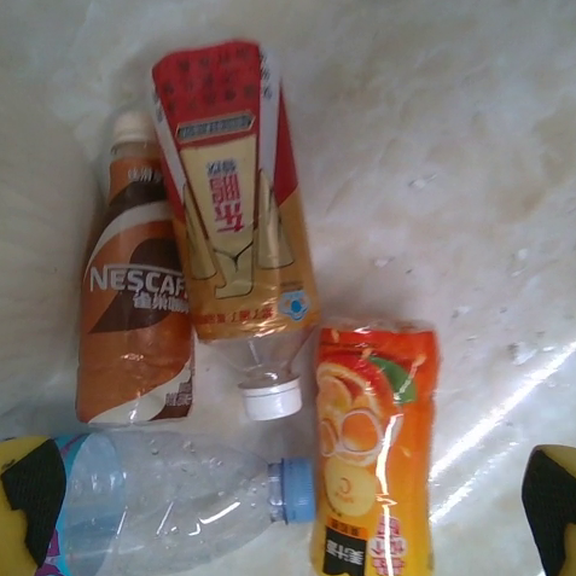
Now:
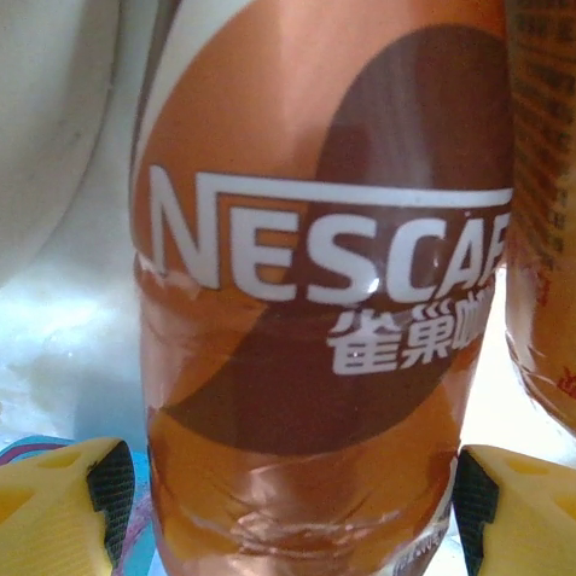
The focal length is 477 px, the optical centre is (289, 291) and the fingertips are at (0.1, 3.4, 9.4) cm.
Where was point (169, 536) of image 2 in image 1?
[83, 388]
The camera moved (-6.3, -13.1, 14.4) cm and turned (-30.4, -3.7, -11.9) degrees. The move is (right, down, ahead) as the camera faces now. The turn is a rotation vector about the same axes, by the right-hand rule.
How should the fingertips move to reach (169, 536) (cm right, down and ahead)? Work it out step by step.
In image 1: (83, 388)
Lens distortion: small
Without the rotation = (83, 388) rotated by (30.4, 3.7, 11.9) degrees = (120, 86)
Parallax in y = 86 - 536 = -450 px
Pixels from centre = 86 - 291 = -205 px
Depth = (focal length · move down - pixels from centre · move ahead) / parallax = (477 · (-13.1) - (-205) · 14.4) / (-450) = (-6248.7 - (-2952)) / (-450) = -3296.7 / (-450) = 7.3 cm
Right of the camera = (x - centre x) · depth / focal length = (169 - 289) · 7.3 / 477 = -1.8 cm
Down from the camera = (y - centre y) · depth / focal length = (536 - 291) · 7.3 / 477 = 3.7 cm
Offset = (right, down, depth) - fingertips = (-1.8, 3.7, 7.3) - (0.1, 3.4, 9.4) = (-1.9, 0.3, -2.1) cm
If I closed now, would that point be between the fingertips? yes
